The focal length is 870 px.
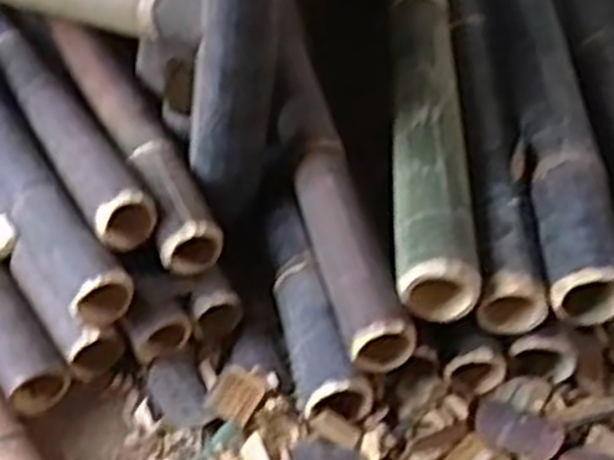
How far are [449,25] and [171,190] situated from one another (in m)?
0.423

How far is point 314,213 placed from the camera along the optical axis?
84.8cm

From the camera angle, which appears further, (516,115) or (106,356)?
(516,115)

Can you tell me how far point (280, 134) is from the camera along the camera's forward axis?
0.933 meters

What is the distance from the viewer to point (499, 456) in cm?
75.0

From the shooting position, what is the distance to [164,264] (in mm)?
791

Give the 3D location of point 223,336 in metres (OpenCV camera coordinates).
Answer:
(-0.080, 0.102, 0.823)

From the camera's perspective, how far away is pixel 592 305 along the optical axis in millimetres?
759

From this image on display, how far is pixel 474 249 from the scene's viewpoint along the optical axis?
0.772 meters

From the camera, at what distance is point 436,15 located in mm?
1029

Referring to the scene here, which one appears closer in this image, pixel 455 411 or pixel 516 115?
pixel 455 411

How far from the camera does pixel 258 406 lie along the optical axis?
2.537 ft

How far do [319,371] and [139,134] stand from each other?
0.311m

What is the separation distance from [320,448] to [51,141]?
40.3cm

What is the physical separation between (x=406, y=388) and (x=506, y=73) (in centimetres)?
39.8

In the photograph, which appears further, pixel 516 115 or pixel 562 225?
pixel 516 115

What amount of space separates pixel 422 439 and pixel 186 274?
0.257m

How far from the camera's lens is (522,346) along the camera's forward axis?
0.797 meters

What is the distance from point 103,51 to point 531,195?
491mm

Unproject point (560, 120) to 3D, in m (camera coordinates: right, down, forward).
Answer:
(0.243, -0.106, 0.870)

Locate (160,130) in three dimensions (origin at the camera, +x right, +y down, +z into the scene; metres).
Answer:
(-0.152, -0.103, 0.887)
